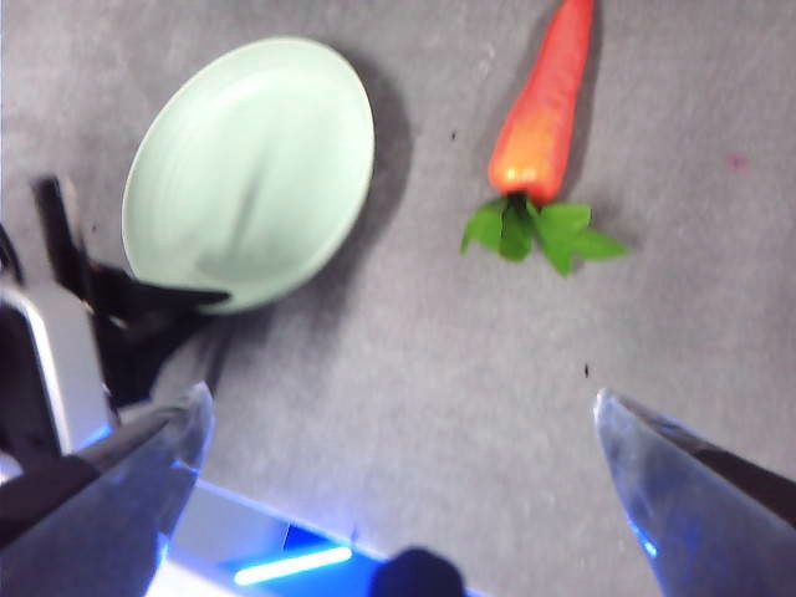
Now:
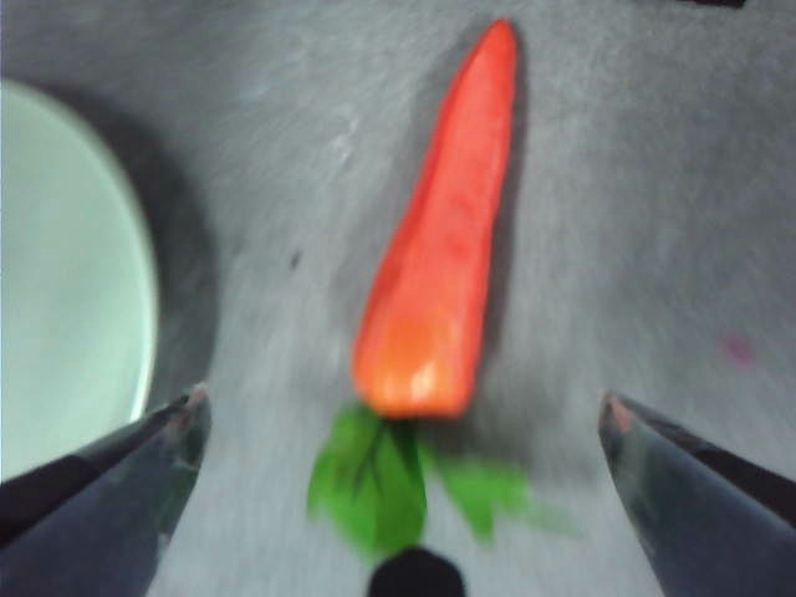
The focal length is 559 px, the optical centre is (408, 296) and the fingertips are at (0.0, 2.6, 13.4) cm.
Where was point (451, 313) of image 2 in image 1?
[548, 135]
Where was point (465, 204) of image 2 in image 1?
[559, 78]
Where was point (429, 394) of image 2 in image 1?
[532, 178]
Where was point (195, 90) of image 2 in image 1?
[397, 43]
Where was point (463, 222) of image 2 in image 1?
[557, 87]
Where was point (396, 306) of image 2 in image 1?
[515, 132]
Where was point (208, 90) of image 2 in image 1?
[404, 43]
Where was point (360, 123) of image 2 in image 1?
[496, 52]
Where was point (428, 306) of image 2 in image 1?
[534, 131]
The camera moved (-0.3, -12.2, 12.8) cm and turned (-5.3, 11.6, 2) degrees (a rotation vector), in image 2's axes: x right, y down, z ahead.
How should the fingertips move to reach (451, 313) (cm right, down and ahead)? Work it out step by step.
Same point in image 1: (548, 135)
Lens distortion: small
With the camera's turn undone = (548, 135) rotated by (5.3, -11.6, -2) degrees = (428, 80)
Parallax in y = 80 − 313 = -233 px
Pixels from centre = 80 − 296 = -216 px
Depth = (focal length × move down − pixels from centre × move ahead) / parallax = (559 × (-12.2) − (-216) × 12.8) / (-233) = (-6819.8 − (-2764.8)) / (-233) = -4055 / (-233) = 17.4 cm
Right of the camera = (x − centre x) × depth / focal length = (451 − 408) × 17.4 / 559 = 1.3 cm
Down from the camera = (y − centre y) × depth / focal length = (313 − 296) × 17.4 / 559 = 0.5 cm
From the fingertips = (right, down, depth) − fingertips = (1.3, 0.5, 17.4) − (0.0, 2.6, 13.4) = (1.3, -2.1, 4.0) cm
If I closed now, would that point be between the fingertips? no
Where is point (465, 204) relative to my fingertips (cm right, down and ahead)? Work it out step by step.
Same point in image 1: (559, 78)
Lens distortion: small
With the camera's turn undone = (559, 78) rotated by (5.3, -11.6, -2) degrees = (437, 21)
Parallax in y = 21 − 204 = -183 px
Pixels from centre = 21 − 296 = -275 px
Depth = (focal length × move down − pixels from centre × move ahead) / parallax = (559 × (-12.2) − (-275) × 12.8) / (-183) = (-6819.8 − (-3520)) / (-183) = -3299.8 / (-183) = 18.0 cm
Right of the camera = (x − centre x) × depth / focal length = (465 − 408) × 18.0 / 559 = 1.8 cm
Down from the camera = (y − centre y) × depth / focal length = (204 − 296) × 18.0 / 559 = -3.0 cm
From the fingertips = (right, down, depth) − fingertips = (1.8, -3.0, 18.0) − (0.0, 2.6, 13.4) = (1.8, -5.6, 4.6) cm
If I closed now, would that point be between the fingertips? no
